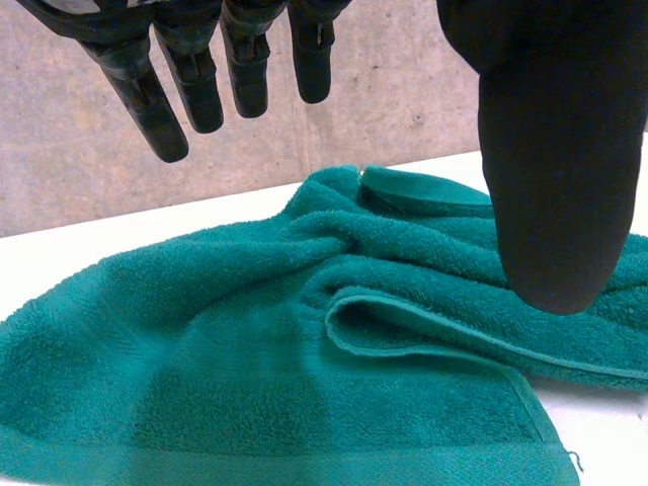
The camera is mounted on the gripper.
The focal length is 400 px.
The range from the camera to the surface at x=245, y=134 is 628mm.
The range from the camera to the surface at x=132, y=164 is 596mm.
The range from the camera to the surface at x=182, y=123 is 596mm.
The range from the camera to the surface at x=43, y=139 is 552mm.
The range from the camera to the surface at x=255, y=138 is 635mm.
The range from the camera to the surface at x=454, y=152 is 747mm.
